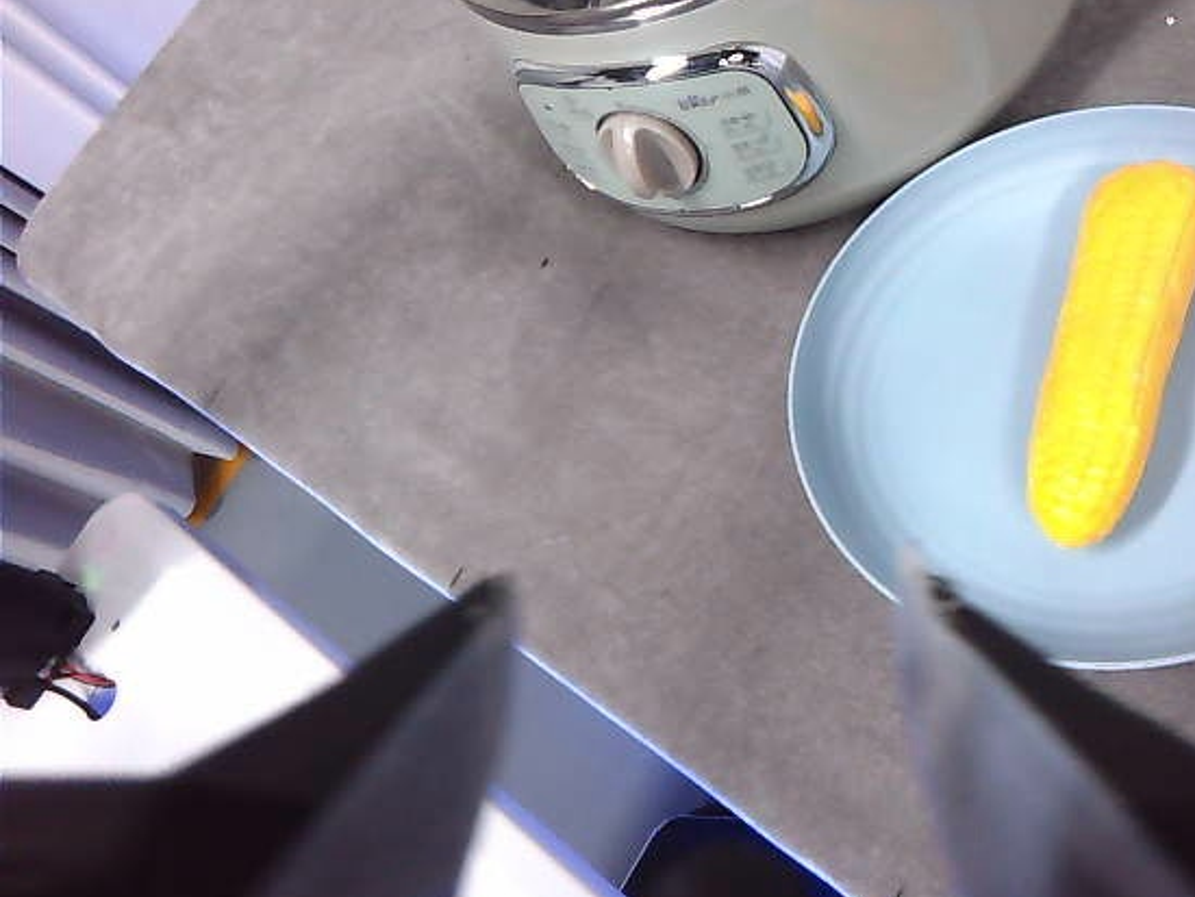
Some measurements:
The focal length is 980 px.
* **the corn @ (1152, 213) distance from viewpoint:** 31cm.
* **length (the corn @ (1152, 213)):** 13cm.
